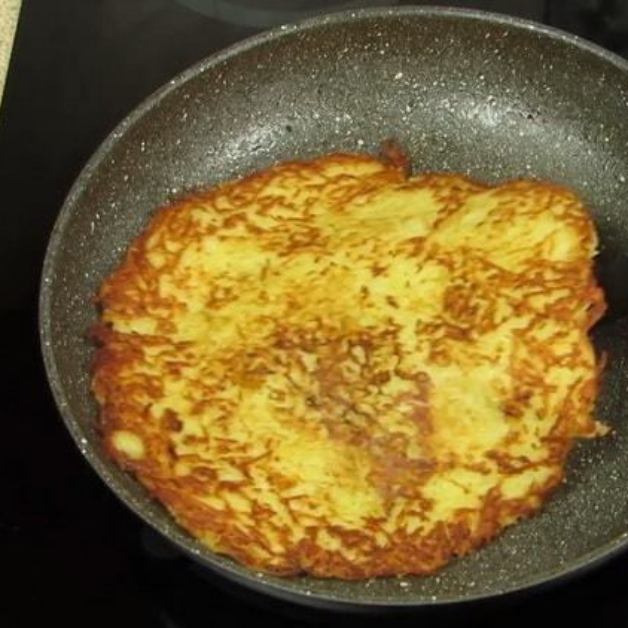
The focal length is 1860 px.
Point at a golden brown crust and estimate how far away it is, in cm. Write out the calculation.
Location: (351, 362)
Opposite edges: (97, 398), (597, 317)
Span in the image = sqrt((597 - 97)**2 + (398 - 317)**2) = 507 px
Physical span ~ 18.0 cm
Distance from the camera = focal length * physical span / span in the image = 1860 * 18.0 / 507 = 66.0 cm
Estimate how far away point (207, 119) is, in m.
0.739
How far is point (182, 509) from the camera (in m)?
0.619
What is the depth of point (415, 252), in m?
0.690
